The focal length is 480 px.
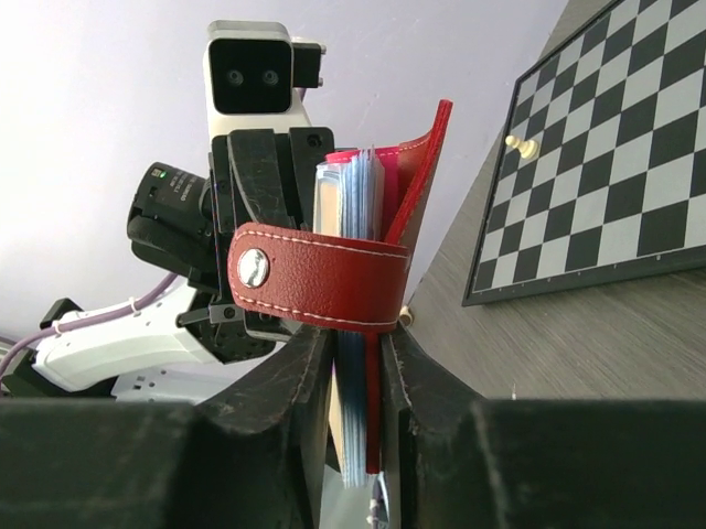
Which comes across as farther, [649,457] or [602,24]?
[602,24]

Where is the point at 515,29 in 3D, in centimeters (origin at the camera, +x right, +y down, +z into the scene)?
(23.1, -33.4, 66.7)

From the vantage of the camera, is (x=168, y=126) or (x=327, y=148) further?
(x=168, y=126)

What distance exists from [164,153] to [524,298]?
52.6cm

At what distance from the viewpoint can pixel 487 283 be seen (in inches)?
19.74

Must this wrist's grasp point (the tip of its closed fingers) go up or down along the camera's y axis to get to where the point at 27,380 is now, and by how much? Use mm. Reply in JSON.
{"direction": "down", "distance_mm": 86}

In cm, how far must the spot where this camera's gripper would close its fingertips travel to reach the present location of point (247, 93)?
15.9

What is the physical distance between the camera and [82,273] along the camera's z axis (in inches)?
29.01

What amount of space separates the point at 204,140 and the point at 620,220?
1.794 ft

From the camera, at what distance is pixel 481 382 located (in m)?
0.48

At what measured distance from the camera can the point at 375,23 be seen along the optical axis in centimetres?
64.9

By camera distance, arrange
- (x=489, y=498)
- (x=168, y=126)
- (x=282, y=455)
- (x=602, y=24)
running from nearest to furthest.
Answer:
(x=489, y=498) < (x=282, y=455) < (x=602, y=24) < (x=168, y=126)

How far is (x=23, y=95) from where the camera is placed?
63.9 cm

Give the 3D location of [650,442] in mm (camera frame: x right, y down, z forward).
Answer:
(20, 12, 31)

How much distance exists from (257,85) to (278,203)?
0.253ft

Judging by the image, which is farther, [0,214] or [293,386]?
[0,214]

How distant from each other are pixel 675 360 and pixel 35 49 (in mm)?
775

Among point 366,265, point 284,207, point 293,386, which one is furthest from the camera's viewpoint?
point 284,207

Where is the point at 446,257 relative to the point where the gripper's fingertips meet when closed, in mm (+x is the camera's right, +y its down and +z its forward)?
(131, -28, 523)

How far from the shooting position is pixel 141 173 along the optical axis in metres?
0.69

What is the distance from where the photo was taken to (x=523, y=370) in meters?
0.43

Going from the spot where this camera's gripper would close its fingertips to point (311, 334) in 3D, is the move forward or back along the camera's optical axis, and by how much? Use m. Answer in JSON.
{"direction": "back", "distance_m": 0.035}

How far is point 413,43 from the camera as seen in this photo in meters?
0.66

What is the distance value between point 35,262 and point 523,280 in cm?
69.7

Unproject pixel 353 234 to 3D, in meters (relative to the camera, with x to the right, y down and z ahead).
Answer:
(0.000, -0.008, 0.123)

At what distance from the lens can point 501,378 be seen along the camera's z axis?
0.45 m

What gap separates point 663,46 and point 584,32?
0.14 m
